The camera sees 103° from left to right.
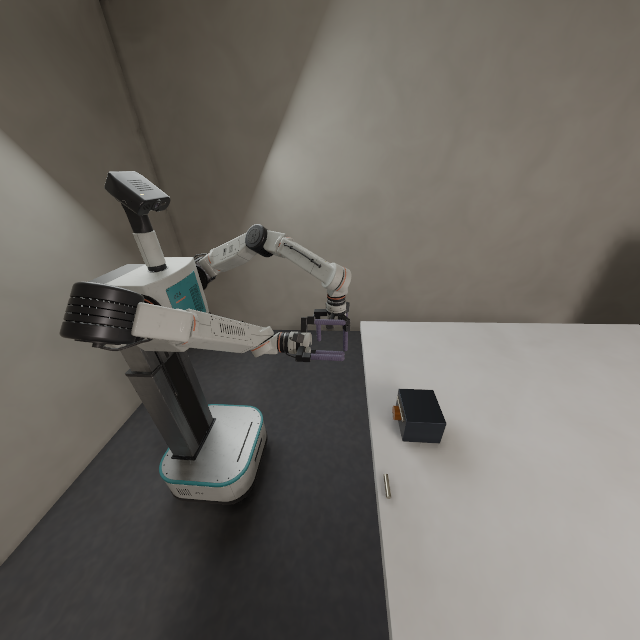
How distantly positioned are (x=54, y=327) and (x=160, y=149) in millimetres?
1607

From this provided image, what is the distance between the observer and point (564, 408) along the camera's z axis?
0.988 meters

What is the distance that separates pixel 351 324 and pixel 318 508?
1.771 meters

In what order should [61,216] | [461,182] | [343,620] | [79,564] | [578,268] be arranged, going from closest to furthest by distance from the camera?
[343,620]
[79,564]
[61,216]
[461,182]
[578,268]

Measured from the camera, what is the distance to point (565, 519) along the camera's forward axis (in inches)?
26.97

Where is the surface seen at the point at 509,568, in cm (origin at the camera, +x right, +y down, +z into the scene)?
(45.9, 60.2, 60.7)

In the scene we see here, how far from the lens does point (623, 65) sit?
1613 millimetres

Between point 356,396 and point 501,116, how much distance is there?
231.4 centimetres

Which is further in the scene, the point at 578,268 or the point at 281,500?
the point at 578,268

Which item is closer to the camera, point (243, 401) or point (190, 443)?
point (190, 443)

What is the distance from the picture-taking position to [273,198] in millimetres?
2199

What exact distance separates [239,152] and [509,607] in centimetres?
271.5

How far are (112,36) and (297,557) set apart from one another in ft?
11.271

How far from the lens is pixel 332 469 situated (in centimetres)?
154.3

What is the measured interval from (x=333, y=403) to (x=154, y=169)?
249.2cm

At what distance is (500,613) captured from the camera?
547 mm

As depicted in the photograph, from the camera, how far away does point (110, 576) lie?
1167 mm

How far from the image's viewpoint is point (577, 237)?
215.1cm

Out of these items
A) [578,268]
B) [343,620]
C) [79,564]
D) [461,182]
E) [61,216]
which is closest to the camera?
[343,620]

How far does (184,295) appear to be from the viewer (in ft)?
3.108

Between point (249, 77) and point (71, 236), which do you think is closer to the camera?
point (71, 236)

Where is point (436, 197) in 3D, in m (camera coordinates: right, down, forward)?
(0.970, -1.020, 2.087)

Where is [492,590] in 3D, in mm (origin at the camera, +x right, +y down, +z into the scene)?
(397, 623, 577)
